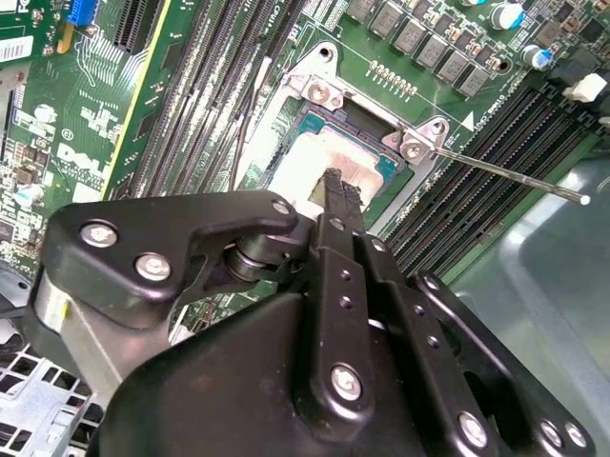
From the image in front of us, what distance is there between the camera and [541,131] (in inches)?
6.14

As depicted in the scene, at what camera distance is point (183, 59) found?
0.482 feet

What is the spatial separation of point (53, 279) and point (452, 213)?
0.520 ft

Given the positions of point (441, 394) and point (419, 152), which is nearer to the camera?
point (441, 394)

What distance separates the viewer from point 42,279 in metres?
0.071

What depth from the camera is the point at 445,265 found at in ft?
0.641

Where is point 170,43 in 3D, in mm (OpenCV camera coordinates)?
(-45, -63, 128)

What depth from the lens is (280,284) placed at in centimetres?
11.6

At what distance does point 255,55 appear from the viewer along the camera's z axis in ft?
0.479

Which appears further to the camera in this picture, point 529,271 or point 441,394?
point 529,271

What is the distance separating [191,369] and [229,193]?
0.188 feet

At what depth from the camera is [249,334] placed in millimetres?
71

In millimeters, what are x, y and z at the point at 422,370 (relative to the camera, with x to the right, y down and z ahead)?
(23, 28, 74)

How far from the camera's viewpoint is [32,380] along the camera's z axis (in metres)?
0.237

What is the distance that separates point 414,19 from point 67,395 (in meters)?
0.285

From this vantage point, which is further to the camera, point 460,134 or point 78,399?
point 78,399

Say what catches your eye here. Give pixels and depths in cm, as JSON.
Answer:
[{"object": "thin locking lever", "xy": [515, 175], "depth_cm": 11.5}]

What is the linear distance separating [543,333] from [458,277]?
0.186ft
